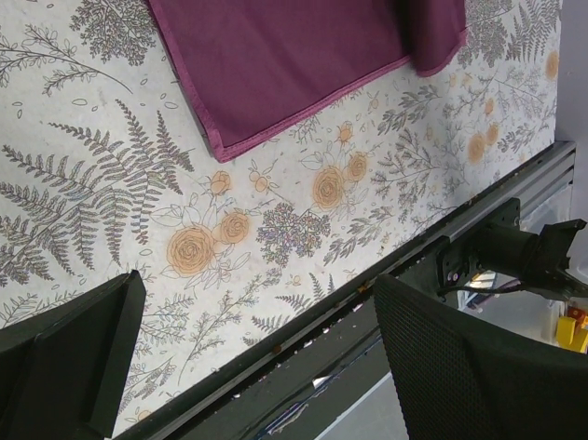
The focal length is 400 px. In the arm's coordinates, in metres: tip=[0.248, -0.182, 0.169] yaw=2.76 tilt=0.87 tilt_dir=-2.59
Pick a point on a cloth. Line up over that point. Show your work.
Cloth: pixel (272, 56)
Going straight down, the gripper lands at: (126, 214)
Offset right in the image: about 0.120 m
Offset up in the image: about 0.115 m
Image right, in the arm's axes = (cos(yaw), sin(yaw)) = (cos(2.76), sin(2.76)) = (-0.928, 0.372)
Image up, in the arm's axes = (-sin(yaw), cos(yaw)) = (-0.372, -0.928)
Move = offset right * image right + offset up * image up = 0.120 * (-0.928, 0.372) + 0.115 * (-0.372, -0.928) = (-0.154, -0.062) m
Target = tip + move = (0.248, -0.182) + (-0.154, -0.062) = (0.094, -0.244) m
Distance to move = sqrt((-0.154)^2 + (-0.062)^2) = 0.166 m
Already lined up (within 0.02 m)? 0.166 >= 0.02, so no
